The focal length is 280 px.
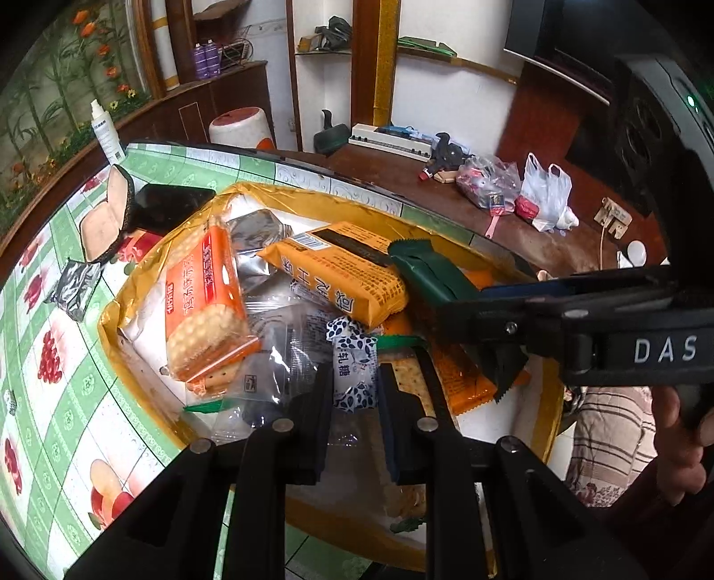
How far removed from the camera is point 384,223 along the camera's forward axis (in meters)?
0.198

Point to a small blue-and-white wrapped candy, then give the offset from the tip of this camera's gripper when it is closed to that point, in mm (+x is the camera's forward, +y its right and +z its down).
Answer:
[353,366], offset (-13, 0, -6)

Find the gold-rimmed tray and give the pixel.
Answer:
[110,312]

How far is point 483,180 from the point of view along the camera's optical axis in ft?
2.766

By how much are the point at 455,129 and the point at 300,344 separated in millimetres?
1225

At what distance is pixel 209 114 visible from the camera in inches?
39.98

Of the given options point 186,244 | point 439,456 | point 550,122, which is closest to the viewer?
point 439,456

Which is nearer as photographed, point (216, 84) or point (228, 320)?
point (228, 320)

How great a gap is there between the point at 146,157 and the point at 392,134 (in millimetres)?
977

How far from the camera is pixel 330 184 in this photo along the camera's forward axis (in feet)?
0.731

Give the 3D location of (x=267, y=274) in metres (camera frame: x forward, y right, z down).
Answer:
(0.178, -0.059, -0.017)

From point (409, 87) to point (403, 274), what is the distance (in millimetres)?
1186

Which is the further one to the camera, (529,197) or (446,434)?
(529,197)

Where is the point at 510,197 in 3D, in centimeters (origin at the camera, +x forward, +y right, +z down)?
(82.4, 56.2, -36.9)

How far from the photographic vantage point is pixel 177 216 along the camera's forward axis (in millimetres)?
251

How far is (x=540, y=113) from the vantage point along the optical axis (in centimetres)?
69.3

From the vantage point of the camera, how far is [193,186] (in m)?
0.285

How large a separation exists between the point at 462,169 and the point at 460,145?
0.237 m

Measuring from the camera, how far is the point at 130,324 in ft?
0.544
